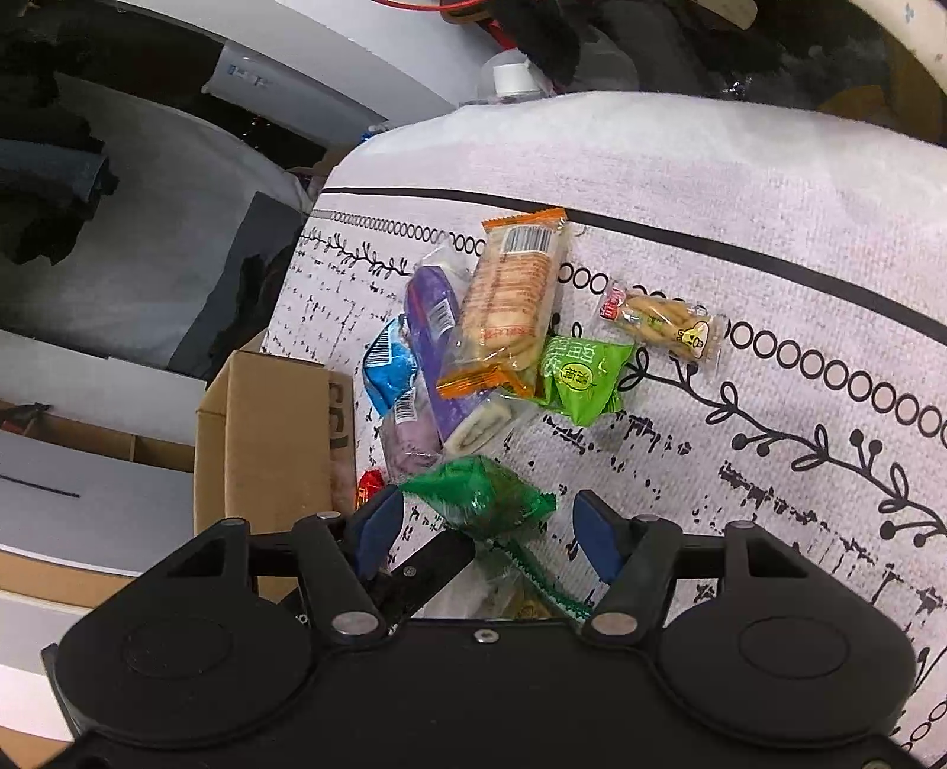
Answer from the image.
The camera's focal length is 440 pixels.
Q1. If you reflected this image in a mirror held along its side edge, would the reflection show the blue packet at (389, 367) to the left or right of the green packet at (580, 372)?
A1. right

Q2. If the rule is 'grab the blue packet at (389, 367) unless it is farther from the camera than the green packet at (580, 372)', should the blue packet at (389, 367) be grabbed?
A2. no

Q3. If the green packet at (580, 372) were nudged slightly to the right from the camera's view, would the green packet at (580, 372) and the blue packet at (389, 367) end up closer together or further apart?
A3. further apart

